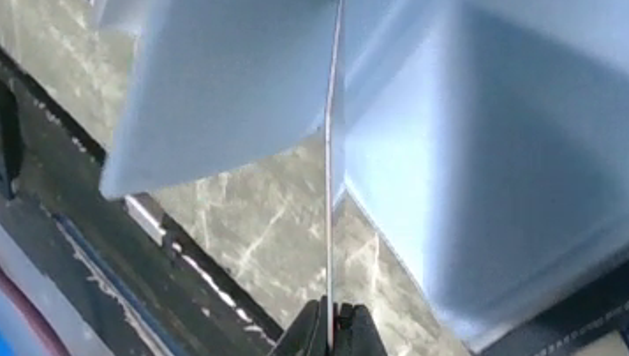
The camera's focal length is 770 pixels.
Camera-to-spot at 124,145 range? -> 16.0cm.
Camera-to-spot at 591,346 range? -> 16.8cm.
Camera-to-spot at 247,111 range? -> 16.6cm.
Camera-to-spot at 27,244 range? -> 45.4cm.
Camera-to-spot at 386,325 range? -> 22.3cm.
Camera-to-spot at 437,110 range? -> 17.1cm.
